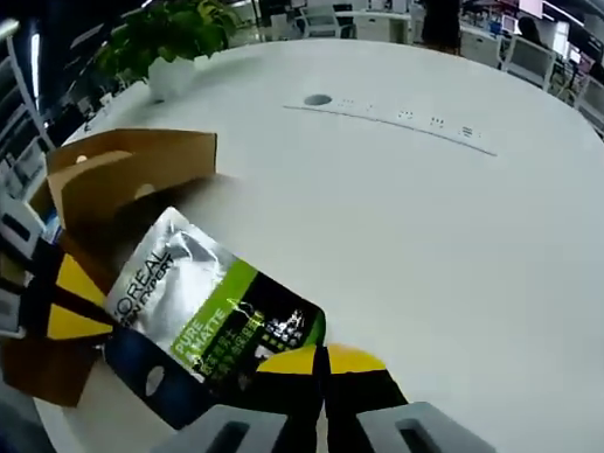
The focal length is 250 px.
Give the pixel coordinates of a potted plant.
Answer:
(167, 39)

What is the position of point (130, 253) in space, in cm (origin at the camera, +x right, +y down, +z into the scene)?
(-17.4, 2.5, 20.4)

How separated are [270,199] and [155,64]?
1.702 ft

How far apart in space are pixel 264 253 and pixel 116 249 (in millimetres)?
176

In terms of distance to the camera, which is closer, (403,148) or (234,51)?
(403,148)

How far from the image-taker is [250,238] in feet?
0.62

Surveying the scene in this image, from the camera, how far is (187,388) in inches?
4.42

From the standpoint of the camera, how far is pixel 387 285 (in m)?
0.15

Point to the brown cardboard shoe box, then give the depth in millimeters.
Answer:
[122,180], 140 millimeters

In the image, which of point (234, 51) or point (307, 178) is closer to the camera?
point (307, 178)

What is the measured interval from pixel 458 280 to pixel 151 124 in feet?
1.91

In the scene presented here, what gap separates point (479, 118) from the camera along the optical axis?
264 millimetres

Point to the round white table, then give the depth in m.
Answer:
(472, 255), 0.148 m

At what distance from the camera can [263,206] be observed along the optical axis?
0.684ft

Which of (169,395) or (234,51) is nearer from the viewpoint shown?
(169,395)

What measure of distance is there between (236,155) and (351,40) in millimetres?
728

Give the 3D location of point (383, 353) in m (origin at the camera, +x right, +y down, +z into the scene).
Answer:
(0.046, 0.073, 0.122)

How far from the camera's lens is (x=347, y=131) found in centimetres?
26.4

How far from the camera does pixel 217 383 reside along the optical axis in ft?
0.39

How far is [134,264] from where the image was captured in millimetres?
141
